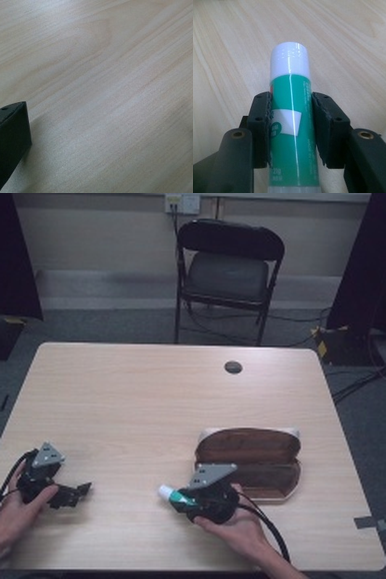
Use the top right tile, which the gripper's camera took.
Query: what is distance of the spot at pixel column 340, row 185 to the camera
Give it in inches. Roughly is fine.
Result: approximately 4 in
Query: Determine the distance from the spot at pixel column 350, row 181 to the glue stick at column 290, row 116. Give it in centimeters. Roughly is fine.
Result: approximately 4 cm
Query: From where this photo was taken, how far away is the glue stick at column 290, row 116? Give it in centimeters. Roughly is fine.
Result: approximately 9 cm
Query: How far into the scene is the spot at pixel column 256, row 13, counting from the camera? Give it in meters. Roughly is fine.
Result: approximately 0.19 m
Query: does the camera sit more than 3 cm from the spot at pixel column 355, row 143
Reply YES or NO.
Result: YES
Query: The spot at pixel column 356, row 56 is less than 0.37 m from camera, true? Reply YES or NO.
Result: YES
